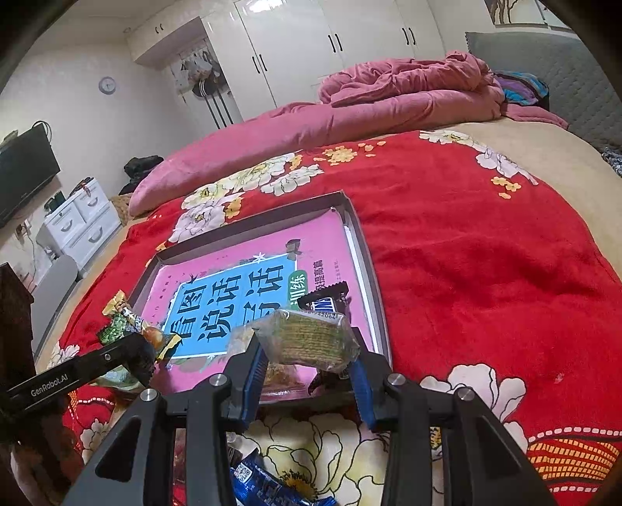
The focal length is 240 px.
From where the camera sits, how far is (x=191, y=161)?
600 mm

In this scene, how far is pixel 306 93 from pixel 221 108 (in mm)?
1318

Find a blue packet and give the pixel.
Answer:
[264,482]

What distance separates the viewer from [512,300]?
0.467 ft

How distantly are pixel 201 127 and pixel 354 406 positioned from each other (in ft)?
12.00

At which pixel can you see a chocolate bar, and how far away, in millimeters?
(320, 303), 176 millimeters

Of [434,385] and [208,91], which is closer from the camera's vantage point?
[434,385]

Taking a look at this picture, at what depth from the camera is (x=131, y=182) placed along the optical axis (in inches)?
65.19

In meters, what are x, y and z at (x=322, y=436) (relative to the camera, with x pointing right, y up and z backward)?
(0.009, -0.104, -0.125)

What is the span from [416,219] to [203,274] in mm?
264

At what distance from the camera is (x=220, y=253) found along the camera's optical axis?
1.020ft

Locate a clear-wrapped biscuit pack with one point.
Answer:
(311, 340)

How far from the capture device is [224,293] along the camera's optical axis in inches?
9.77

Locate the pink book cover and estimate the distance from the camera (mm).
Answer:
(233, 280), 259 mm

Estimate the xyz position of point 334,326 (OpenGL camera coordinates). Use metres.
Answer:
(0.011, -0.023, -0.101)

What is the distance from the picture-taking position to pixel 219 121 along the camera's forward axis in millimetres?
2653

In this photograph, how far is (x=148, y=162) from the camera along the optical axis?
1693 millimetres

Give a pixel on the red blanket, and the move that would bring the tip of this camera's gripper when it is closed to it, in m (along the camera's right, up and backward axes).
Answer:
[467, 273], offset (0.131, 0.036, -0.038)

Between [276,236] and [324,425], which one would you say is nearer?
[324,425]

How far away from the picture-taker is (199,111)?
8.195ft

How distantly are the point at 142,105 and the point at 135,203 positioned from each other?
2336 millimetres
